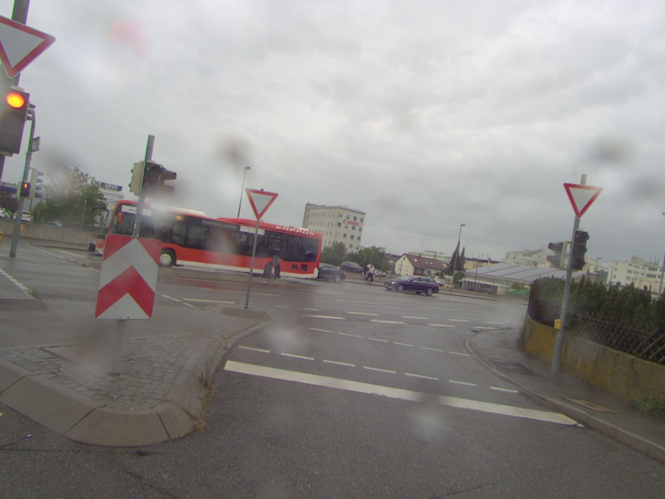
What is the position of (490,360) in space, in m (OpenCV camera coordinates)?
(3.74, 2.53, 10.40)

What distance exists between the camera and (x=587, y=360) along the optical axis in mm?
9026

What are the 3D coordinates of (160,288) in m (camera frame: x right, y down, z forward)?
(-1.63, 0.36, 4.48)

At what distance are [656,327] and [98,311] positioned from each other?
1007 cm

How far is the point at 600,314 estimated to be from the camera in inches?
371

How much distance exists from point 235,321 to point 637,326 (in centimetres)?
799

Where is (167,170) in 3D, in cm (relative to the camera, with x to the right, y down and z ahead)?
(-313, -145, 896)

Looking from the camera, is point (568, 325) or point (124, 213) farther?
point (124, 213)

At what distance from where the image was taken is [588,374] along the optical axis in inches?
348

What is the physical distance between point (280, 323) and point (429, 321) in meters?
8.78

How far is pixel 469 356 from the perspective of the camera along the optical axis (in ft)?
35.2

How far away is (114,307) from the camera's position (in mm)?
9809

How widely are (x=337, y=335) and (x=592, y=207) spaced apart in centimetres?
635

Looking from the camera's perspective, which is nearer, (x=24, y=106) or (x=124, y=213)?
(x=24, y=106)

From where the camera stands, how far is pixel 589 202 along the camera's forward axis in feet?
30.7

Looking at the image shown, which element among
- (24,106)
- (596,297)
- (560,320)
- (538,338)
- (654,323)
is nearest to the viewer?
(24,106)

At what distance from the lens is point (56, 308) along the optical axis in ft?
28.2

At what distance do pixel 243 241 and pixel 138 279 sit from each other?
2166 cm

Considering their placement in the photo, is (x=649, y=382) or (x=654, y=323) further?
(x=654, y=323)

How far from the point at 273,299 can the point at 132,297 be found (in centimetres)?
1251

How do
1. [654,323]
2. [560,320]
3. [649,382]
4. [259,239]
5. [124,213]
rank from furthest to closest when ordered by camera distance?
[259,239]
[124,213]
[560,320]
[654,323]
[649,382]

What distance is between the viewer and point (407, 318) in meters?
18.1

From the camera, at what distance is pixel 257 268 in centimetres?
2641
